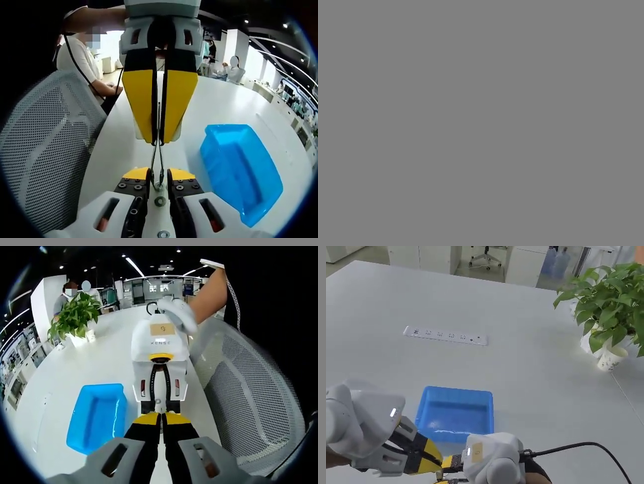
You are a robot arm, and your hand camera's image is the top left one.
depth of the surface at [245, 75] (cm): 223.2
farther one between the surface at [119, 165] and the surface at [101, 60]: surface at [101, 60]
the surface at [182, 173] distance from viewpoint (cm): 9.0
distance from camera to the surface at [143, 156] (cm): 16.4
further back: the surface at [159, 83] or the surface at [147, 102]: surface at [159, 83]
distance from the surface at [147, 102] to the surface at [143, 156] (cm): 12.6
